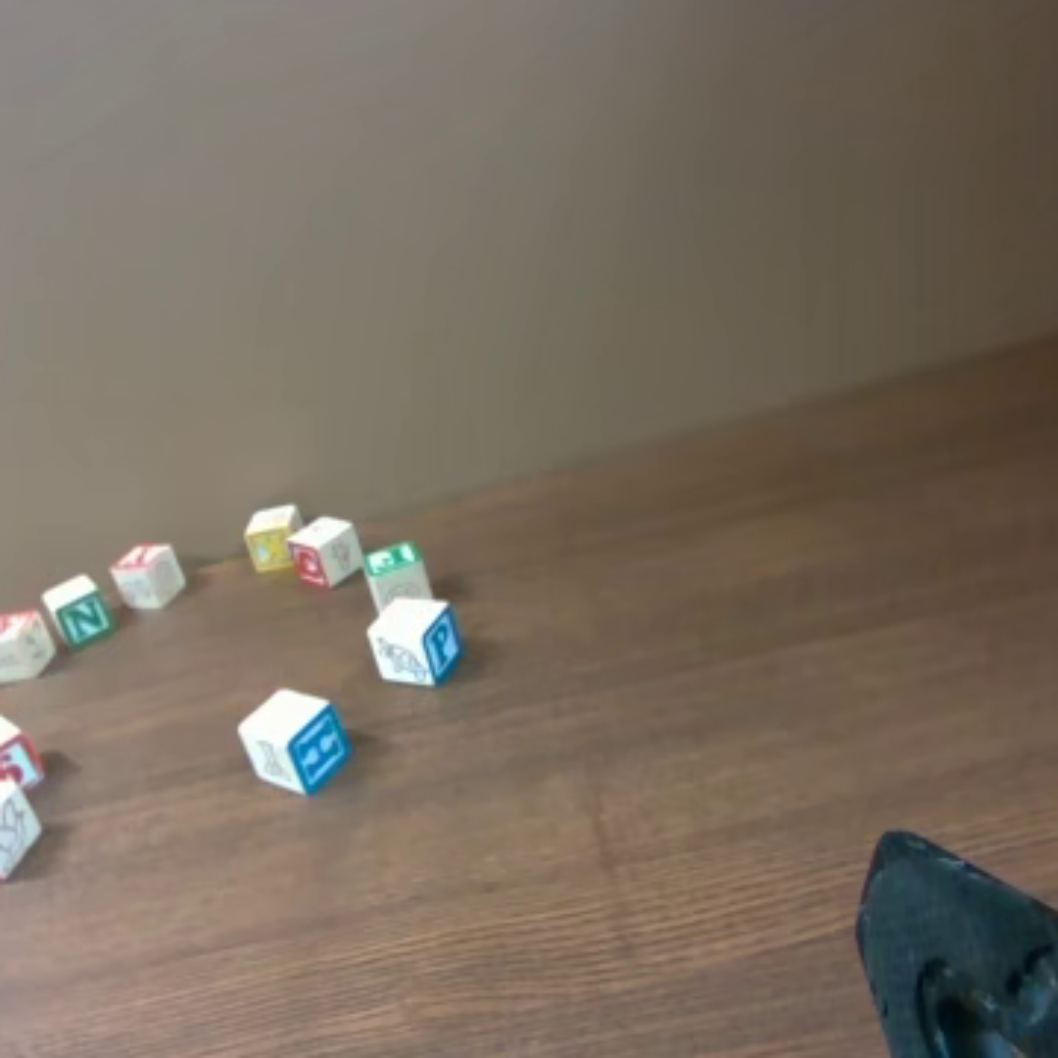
Query: Dragging both straight at the camera, does the green-edged block located at (80, 615) reach it after the blue-faced cube located at (298, 747)?
Result: yes
Query: Should a planner that only sees the left half of the picture be able to grasp the green-edged block located at (80, 615)?
Result: yes
Query: From the camera's view, the space between the green-edged block located at (80, 615) and the blue-faced cube located at (298, 747) lies on which side of the green-edged block located at (80, 615), right or left?
Result: right
Query: Does hugging the right side of the frame give more or less clearance from the blue-faced cube located at (298, 747) than hugging the left side?
Result: more
